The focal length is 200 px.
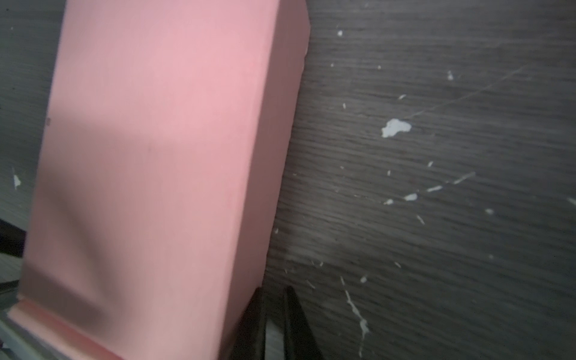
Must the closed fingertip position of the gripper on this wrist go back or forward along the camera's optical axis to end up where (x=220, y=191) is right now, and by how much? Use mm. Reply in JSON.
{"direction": "back", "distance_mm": 23}

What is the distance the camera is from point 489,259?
76 millimetres

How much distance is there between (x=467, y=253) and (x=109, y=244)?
0.143m

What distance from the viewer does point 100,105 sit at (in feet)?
0.293

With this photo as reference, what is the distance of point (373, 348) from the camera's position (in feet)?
0.283

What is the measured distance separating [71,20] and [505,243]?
20.8cm

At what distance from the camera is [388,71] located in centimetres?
8.9

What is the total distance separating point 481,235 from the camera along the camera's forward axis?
0.077 meters

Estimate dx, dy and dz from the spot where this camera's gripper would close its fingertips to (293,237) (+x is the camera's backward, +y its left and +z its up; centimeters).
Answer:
(-0.4, -1.0, 2.5)

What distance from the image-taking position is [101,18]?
92 mm

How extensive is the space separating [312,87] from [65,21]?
12.4 centimetres

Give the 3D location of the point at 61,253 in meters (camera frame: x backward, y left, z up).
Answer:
(-0.089, 0.094, -0.030)

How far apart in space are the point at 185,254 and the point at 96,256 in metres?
0.044

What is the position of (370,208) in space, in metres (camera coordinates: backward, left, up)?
(-0.089, -0.042, -0.011)

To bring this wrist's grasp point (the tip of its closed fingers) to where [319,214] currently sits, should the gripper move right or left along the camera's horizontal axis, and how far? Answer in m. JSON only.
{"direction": "right", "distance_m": 0.022}

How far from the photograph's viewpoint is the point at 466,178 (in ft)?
0.261

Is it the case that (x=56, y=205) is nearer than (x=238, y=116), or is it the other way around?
(x=238, y=116)

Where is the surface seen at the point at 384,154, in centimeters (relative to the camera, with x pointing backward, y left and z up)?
(-8.8, -4.8, 1.1)

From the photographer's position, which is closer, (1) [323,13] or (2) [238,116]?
(2) [238,116]

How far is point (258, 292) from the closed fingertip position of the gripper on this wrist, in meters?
0.011

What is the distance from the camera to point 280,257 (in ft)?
0.327

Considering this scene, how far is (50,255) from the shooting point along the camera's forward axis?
0.091 metres

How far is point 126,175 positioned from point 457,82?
139mm

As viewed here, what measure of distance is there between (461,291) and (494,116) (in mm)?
65
